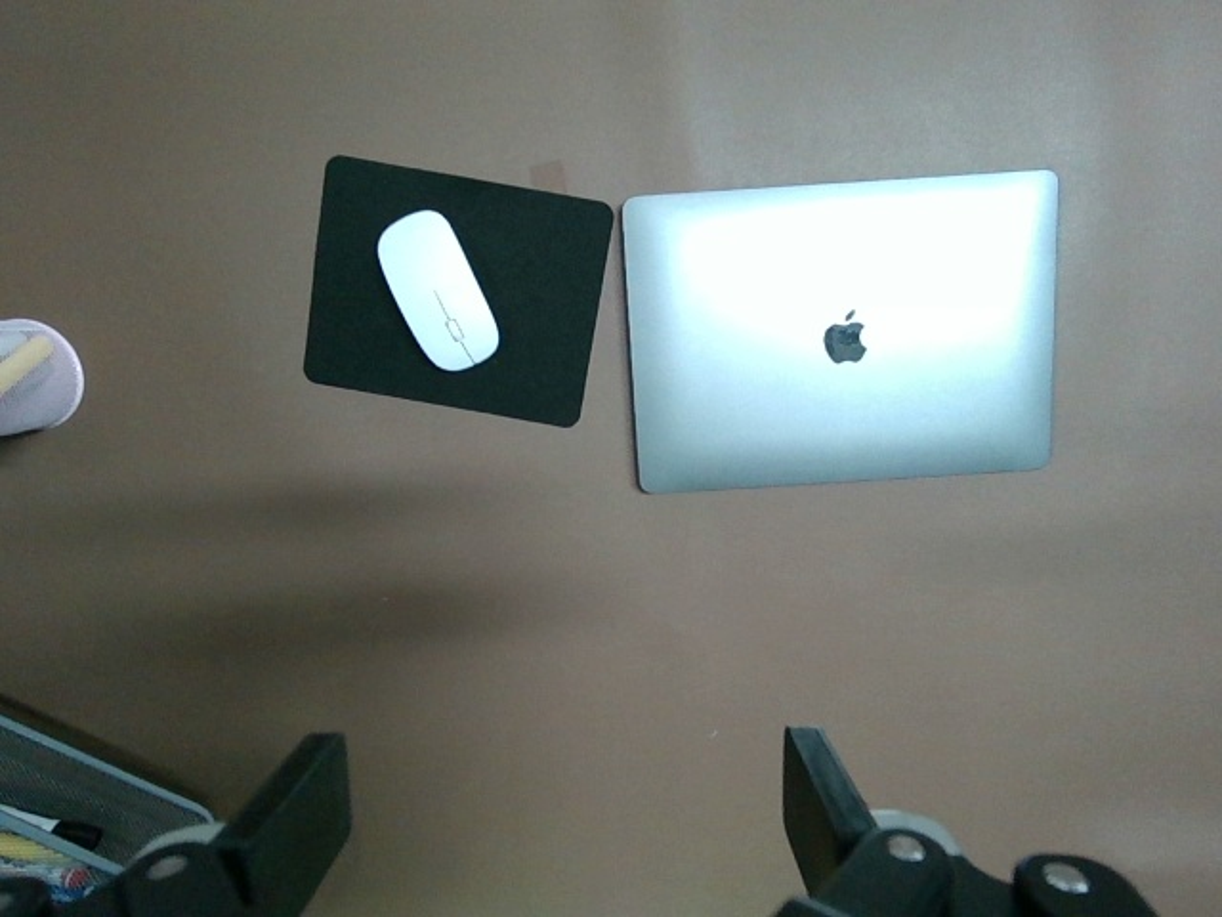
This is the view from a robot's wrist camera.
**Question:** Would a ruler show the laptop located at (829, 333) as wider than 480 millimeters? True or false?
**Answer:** False

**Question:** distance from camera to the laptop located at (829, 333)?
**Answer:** Approx. 52.9 centimeters

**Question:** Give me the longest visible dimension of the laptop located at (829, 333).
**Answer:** Approx. 30.3 centimeters

